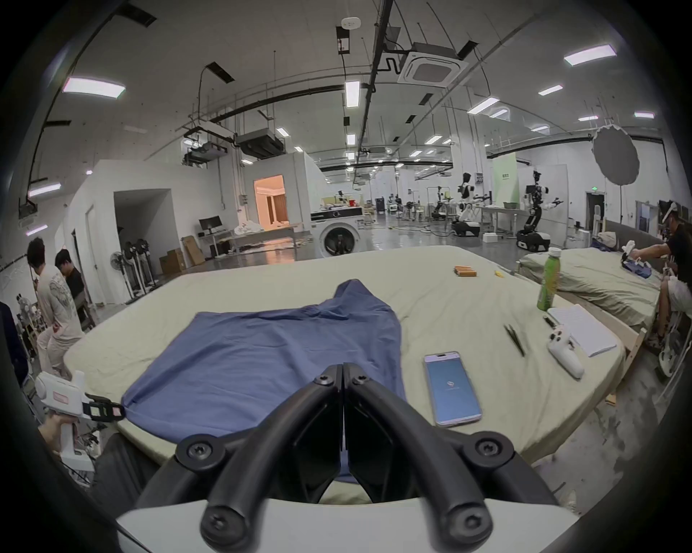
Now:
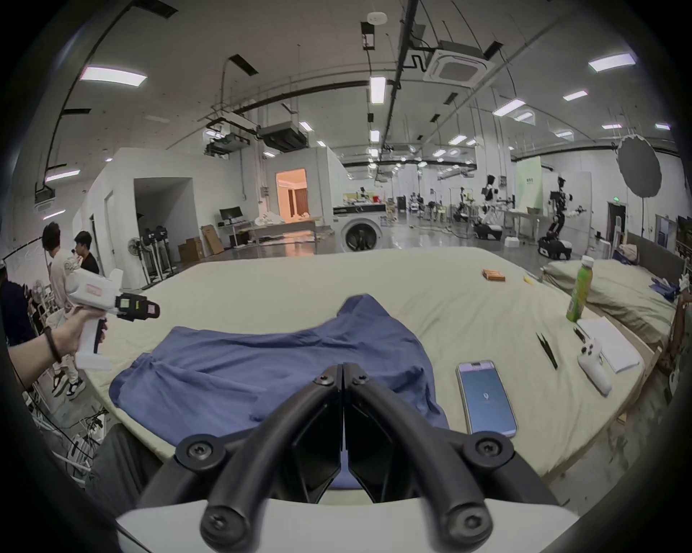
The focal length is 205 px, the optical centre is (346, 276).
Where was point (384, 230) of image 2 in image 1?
[362, 233]
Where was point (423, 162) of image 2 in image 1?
[400, 163]
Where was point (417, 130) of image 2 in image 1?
[393, 131]
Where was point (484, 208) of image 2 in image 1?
[462, 206]
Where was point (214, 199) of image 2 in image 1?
[193, 209]
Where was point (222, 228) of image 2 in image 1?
[203, 239]
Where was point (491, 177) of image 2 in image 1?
[467, 175]
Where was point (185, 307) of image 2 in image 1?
[171, 319]
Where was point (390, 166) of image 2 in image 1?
[368, 169]
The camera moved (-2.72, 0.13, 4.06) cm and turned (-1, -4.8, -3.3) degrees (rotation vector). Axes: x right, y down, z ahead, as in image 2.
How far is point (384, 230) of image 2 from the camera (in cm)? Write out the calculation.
Match in image 1: (362, 233)
Lens distortion: small
With the camera's turn undone = (362, 233) rotated by (1, 4.8, 3.3) degrees = (382, 230)
Disparity in x = 382 - 384 = -2 px, too small to triangulate
Depth by eye ≈ 220.5 cm
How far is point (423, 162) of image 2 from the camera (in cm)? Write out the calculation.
Match in image 1: (400, 163)
Lens distortion: too large to triangulate
Depth by eye ≈ 726.9 cm
